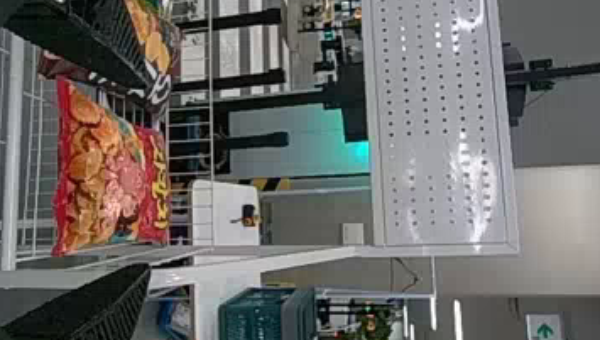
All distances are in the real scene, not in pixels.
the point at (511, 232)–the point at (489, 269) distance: 173 centimeters
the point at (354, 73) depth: 155 centimeters
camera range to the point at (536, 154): 253 centimeters
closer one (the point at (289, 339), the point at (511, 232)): The point at (511, 232)
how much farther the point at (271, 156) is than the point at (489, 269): 32 centimeters
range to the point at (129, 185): 42 centimeters
